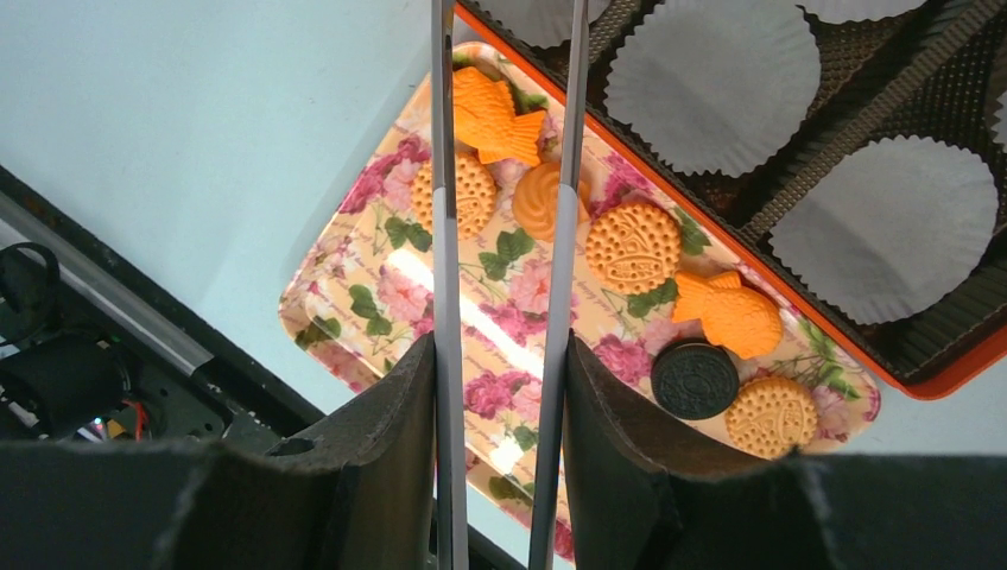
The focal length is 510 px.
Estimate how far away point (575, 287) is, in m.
0.287
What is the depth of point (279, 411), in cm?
37.5
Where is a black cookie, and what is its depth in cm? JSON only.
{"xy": [694, 373], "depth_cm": 27.8}
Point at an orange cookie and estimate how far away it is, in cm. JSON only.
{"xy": [634, 240], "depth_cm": 26.4}
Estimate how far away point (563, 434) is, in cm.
12.7
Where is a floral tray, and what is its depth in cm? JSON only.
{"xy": [358, 297], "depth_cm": 31.7}
